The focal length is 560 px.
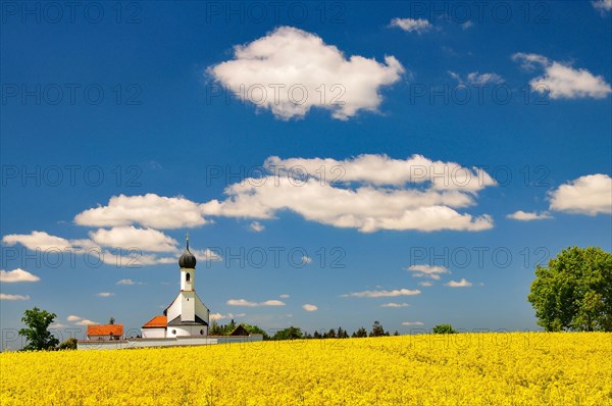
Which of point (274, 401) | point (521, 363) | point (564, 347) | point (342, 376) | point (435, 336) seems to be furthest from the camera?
point (435, 336)

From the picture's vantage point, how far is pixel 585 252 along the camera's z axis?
5853 cm

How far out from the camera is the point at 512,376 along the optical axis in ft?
83.4

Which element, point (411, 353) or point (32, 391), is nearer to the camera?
point (32, 391)

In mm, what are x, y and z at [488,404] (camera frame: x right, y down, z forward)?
(6419, 7102, 19734)

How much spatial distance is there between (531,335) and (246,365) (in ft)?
78.2

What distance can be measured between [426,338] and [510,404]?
1854cm

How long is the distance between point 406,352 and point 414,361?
398 centimetres

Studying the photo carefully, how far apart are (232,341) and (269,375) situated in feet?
114

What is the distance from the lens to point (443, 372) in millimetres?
25484

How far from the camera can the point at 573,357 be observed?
3119 centimetres

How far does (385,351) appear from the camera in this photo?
32.7m

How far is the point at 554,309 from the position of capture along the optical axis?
59031 millimetres

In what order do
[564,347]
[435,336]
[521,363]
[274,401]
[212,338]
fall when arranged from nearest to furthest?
[274,401] < [521,363] < [564,347] < [435,336] < [212,338]

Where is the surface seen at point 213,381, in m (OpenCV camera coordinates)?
(-3.54, 6.83, 21.47)

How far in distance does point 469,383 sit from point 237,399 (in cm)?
1004

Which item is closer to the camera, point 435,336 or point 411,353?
point 411,353

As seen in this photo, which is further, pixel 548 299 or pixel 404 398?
pixel 548 299

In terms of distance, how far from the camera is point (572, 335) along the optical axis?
3988 centimetres

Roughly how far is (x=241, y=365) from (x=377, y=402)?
7445 millimetres

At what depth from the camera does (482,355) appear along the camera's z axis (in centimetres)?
2986

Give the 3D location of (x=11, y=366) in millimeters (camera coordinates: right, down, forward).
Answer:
(-13734, 7641, 26125)

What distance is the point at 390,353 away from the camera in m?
32.0
